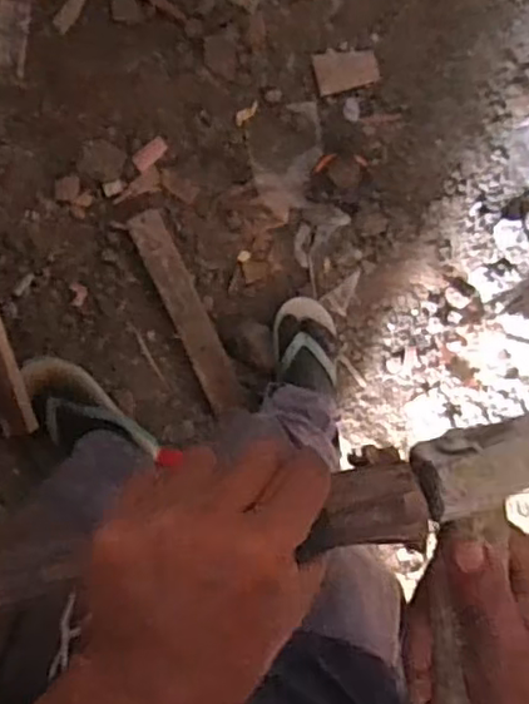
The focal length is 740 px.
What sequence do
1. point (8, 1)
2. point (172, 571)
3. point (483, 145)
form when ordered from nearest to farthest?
point (172, 571) < point (8, 1) < point (483, 145)

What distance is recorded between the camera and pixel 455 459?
1.032 feet

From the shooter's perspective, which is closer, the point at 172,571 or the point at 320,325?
the point at 172,571

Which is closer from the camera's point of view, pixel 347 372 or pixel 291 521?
pixel 291 521

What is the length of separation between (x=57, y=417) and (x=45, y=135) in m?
0.410

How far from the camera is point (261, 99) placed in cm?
111.3

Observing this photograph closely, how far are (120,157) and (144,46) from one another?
0.165 metres

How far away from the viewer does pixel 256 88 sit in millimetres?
1106

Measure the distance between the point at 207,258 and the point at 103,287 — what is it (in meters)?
0.161

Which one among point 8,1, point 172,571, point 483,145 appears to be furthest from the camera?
point 483,145

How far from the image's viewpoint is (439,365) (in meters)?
1.165

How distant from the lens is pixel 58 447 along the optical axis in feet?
3.509

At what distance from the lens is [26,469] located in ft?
3.542

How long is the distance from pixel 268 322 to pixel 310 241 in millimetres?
139

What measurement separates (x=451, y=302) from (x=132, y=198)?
511 millimetres

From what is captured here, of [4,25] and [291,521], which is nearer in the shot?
[291,521]

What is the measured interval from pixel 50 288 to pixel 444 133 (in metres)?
0.639

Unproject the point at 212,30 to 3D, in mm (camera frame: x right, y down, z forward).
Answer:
(-76, -471, 1067)

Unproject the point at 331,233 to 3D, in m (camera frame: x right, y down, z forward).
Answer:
(0.102, -0.181, 1.127)

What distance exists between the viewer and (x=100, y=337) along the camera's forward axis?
1113mm

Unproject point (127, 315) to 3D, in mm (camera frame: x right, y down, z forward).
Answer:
(-207, -56, 1113)

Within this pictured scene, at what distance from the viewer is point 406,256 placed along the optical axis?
113.7 cm

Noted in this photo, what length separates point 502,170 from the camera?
3.670 feet
